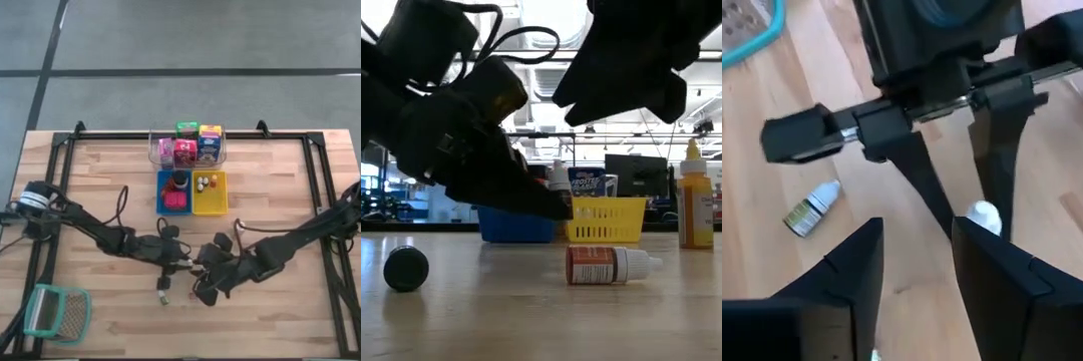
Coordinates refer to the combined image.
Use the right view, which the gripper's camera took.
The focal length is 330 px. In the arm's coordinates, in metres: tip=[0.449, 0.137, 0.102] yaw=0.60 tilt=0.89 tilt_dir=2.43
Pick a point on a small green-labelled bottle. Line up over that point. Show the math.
Small green-labelled bottle: pixel (812, 210)
Going straight down, the gripper lands at: (963, 288)
Offset right in the image ≈ -0.097 m
Offset up in the image ≈ 0.054 m
Image right, in the arm's axes = (cos(yaw), sin(yaw)) = (cos(0.60), sin(0.60)) = (0.825, 0.565)
Image up, in the arm's axes = (-sin(yaw), cos(yaw)) = (-0.565, 0.825)
Move = offset right × image right + offset up × image up = -0.097 × (0.825, 0.565) + 0.054 × (-0.565, 0.825) = (-0.111, -0.010) m
Target = tip + move = (0.449, 0.137) + (-0.111, -0.010) = (0.338, 0.127) m
Length of the move = √((-0.111)² + (-0.010)²) = 0.111 m
Lined up already (within 0.02 m)? 0.111 ≥ 0.02, so no
